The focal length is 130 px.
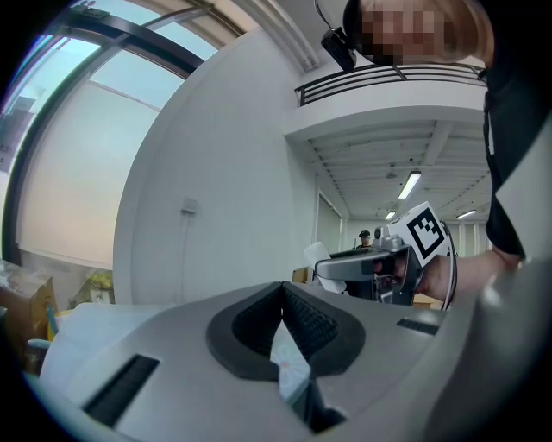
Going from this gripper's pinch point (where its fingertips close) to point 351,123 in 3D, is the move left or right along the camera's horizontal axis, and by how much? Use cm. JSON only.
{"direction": "right", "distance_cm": 84.4}

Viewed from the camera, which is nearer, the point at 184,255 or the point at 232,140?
the point at 184,255

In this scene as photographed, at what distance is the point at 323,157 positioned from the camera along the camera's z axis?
7.601 ft

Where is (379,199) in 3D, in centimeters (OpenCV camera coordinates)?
(342.0, -68.8, 369.4)

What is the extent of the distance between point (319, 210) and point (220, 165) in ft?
8.897

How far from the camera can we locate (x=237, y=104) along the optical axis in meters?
0.925

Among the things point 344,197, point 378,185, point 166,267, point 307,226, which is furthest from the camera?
point 344,197

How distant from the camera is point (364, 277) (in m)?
0.137

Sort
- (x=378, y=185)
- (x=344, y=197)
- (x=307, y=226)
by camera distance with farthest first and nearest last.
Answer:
(x=344, y=197) > (x=378, y=185) > (x=307, y=226)

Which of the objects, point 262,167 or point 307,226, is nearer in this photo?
point 262,167

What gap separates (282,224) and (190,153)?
113.6 cm

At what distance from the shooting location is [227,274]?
89.8 centimetres

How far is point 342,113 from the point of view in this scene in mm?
1111

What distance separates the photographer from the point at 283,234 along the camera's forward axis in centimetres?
153.4

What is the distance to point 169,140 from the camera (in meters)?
0.555

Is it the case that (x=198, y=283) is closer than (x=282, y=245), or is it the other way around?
(x=198, y=283)

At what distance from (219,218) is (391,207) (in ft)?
19.381

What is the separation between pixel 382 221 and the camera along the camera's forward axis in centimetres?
444.6

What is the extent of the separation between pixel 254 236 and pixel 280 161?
3.119ft

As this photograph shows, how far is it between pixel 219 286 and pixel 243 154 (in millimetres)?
1062

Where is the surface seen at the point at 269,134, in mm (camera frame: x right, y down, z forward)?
(-86, -969, 1306)

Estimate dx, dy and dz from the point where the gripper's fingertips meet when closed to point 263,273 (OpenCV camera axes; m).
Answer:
(-0.144, 0.474, 1.126)

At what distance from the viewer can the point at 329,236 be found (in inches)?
157.93

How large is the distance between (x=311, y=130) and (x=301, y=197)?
93.7cm

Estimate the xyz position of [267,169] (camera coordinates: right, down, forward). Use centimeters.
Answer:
(-9.7, -52.5, 129.2)

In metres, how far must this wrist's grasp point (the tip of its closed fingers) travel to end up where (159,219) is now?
0.774

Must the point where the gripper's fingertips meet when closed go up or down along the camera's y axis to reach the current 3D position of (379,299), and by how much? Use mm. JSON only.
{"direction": "down", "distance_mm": 57}
